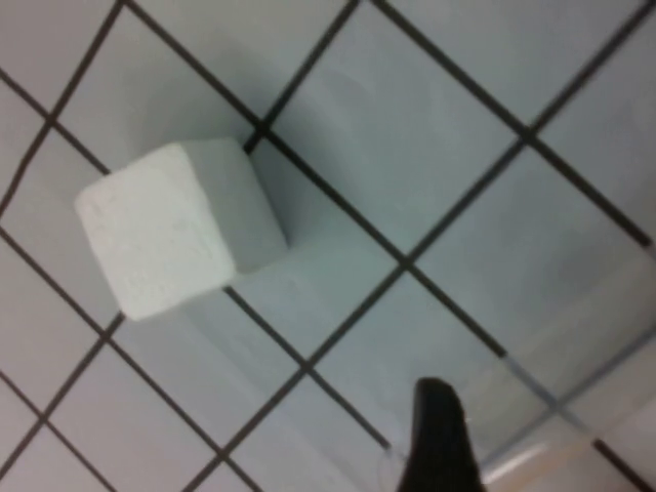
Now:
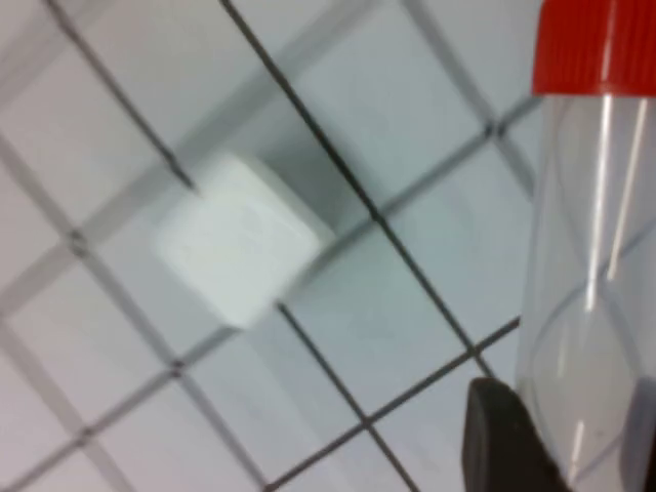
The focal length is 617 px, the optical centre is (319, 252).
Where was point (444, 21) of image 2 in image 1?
out of view
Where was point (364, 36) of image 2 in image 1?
out of view
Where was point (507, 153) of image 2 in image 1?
[398, 15]
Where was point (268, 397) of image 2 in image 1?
[217, 349]
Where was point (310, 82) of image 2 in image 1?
out of view
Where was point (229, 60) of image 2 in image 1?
out of view
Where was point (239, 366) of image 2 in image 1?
[182, 322]
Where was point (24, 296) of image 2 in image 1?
out of view
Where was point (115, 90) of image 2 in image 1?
out of view
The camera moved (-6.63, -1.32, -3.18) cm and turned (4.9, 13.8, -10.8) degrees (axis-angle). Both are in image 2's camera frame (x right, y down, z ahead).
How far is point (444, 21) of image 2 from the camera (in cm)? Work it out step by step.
In image 1: out of view, so can't triangulate
Estimated depth ≈ 18.3 cm
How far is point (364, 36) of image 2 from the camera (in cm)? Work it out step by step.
In image 1: out of view, so can't triangulate
Estimated depth ≈ 18.8 cm
